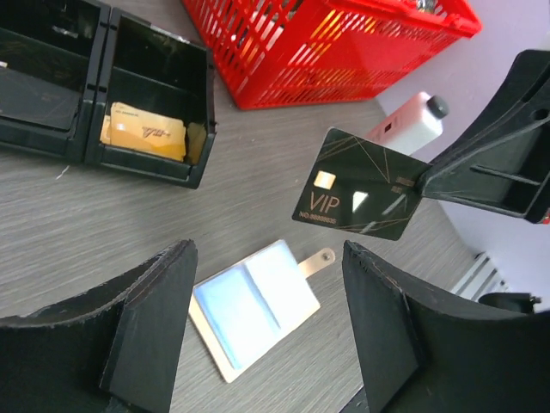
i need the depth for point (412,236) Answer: Roughly 63.5 centimetres from the viewpoint.
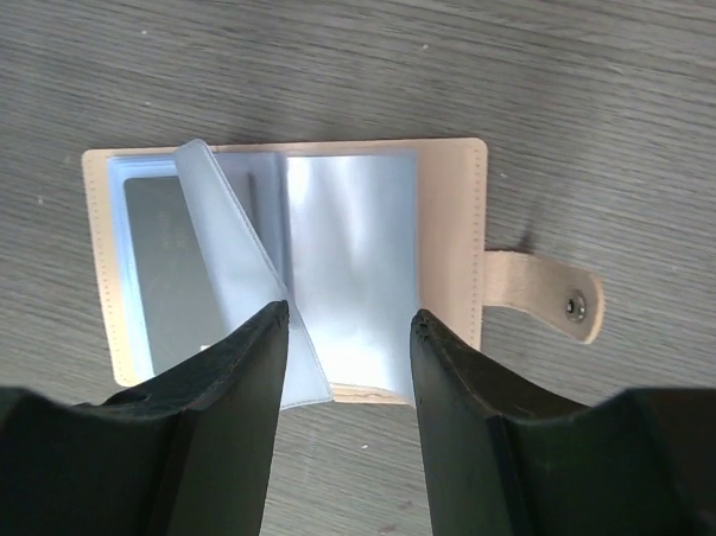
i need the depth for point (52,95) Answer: Roughly 18.5 centimetres from the viewpoint.
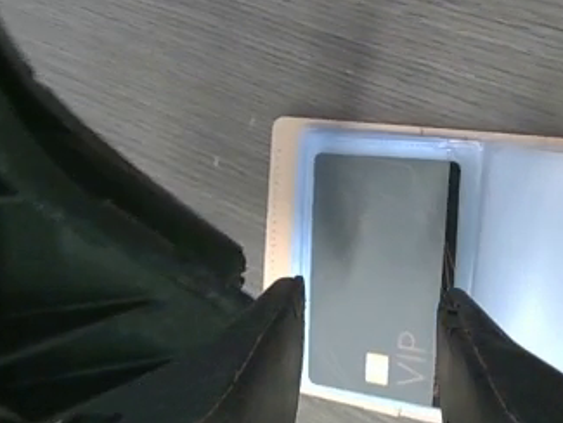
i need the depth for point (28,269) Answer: Roughly 15.5 centimetres from the viewpoint.
